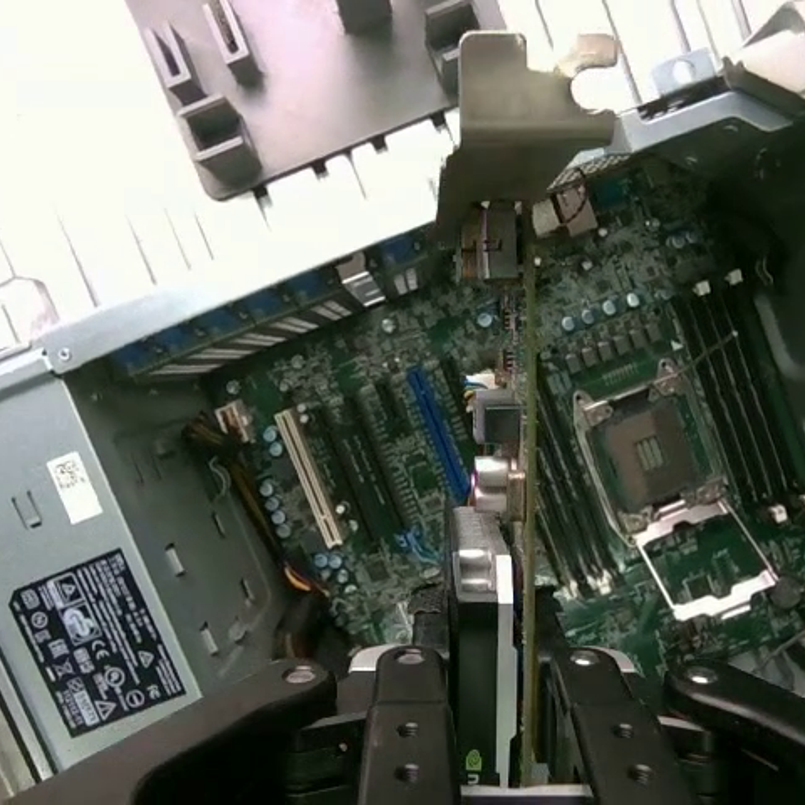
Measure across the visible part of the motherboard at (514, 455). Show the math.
True size ≈ 32.1 cm
Edge pixels: (270, 521), (778, 384)
Size in pixels = sqrt((778 - 270)^2 + (521 - 384)^2) = 526 px
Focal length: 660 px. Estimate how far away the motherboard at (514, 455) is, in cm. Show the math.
Distance from the camera = focal length * true size / size in pixels = 660 * 32.1 / 526 = 40.3 cm
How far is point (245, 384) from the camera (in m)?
0.40
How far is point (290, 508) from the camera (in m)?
0.40
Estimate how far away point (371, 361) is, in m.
0.40
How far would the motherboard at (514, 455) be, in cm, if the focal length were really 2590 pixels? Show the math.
Distance from the camera = focal length * true size / size in pixels = 2590 * 32.1 / 526 = 158.1 cm
